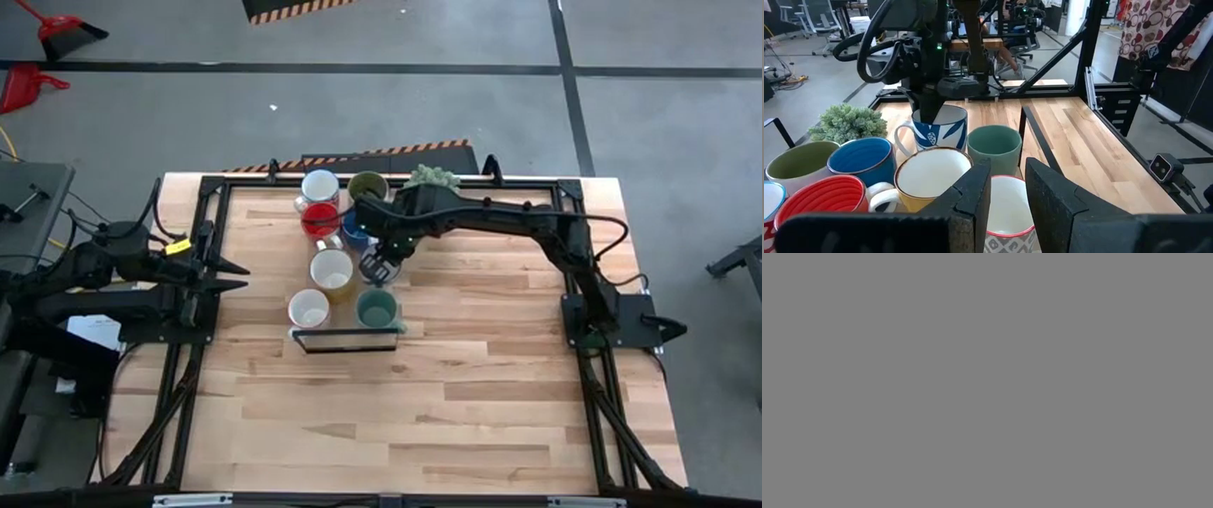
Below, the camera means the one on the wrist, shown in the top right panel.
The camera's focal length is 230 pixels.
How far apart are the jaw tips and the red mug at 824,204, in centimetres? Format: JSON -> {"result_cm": 29.6}
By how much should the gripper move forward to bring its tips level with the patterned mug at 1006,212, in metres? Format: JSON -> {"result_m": 0.134}
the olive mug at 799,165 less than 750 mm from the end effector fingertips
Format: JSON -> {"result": true}
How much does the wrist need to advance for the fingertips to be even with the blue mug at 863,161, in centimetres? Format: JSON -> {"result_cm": 23.0}
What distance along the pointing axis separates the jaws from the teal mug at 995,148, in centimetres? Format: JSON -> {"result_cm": 27.9}
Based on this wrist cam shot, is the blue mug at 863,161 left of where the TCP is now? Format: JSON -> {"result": true}
